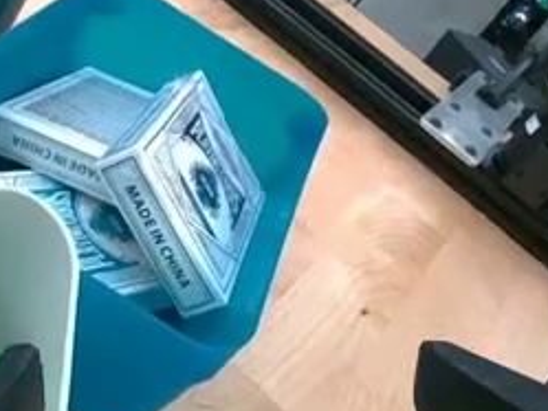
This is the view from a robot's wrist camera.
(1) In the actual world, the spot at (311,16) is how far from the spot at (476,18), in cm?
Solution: 340.0 cm
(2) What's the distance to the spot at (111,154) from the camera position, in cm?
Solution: 23.8 cm
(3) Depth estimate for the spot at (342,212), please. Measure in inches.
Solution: 16.6 in
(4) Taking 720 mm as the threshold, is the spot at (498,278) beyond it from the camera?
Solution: No
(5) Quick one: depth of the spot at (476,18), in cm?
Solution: 375.3 cm
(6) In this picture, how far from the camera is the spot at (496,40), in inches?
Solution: 145.6 in
